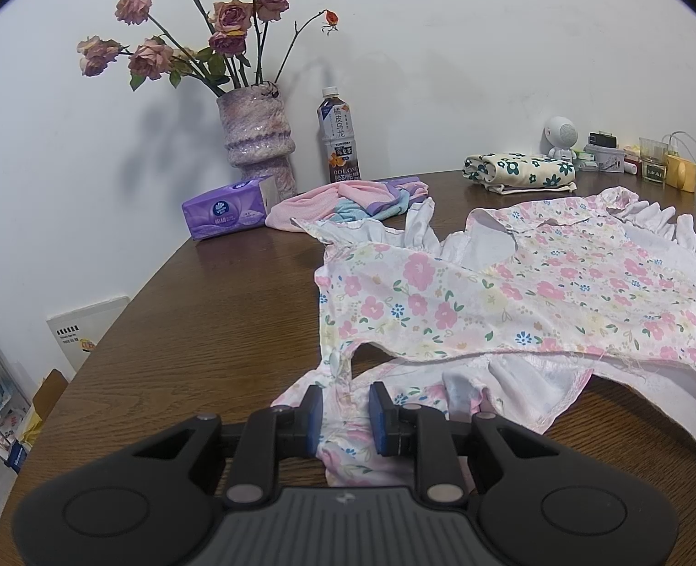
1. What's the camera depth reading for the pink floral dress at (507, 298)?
About 18.9cm
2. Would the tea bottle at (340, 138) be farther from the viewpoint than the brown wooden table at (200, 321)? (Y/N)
Y
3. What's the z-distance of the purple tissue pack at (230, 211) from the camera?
About 49.6cm
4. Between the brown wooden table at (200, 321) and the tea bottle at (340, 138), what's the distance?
About 48.0cm
